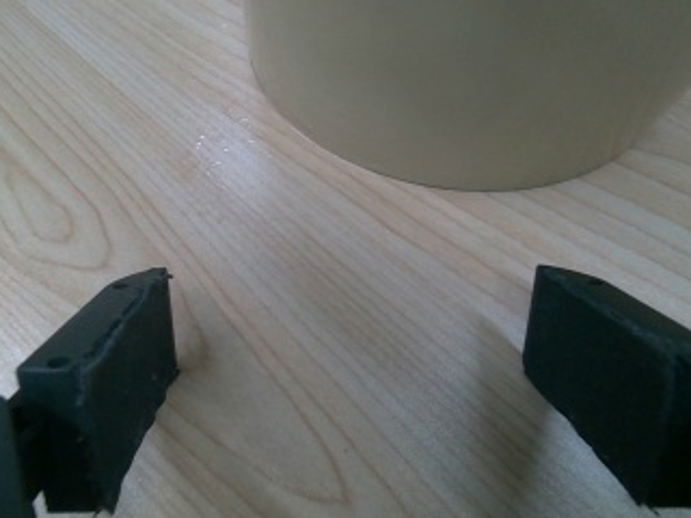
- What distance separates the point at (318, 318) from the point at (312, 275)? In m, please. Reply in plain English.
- Between the point at (318, 318) and the point at (312, 275), the distance is 0.011 m.
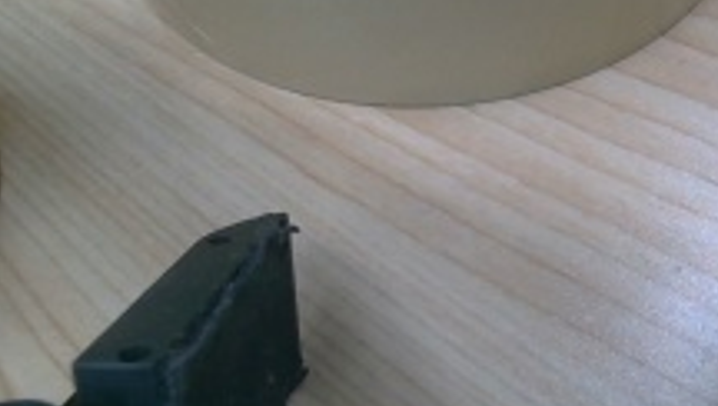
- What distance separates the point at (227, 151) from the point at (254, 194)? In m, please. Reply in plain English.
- Between the point at (227, 151) and the point at (254, 194), the distance is 0.010 m.
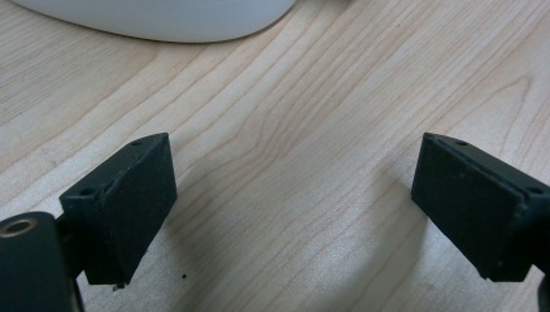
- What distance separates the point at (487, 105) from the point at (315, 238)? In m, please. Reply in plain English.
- Between the point at (487, 105) and the point at (315, 238), the distance is 0.091 m.
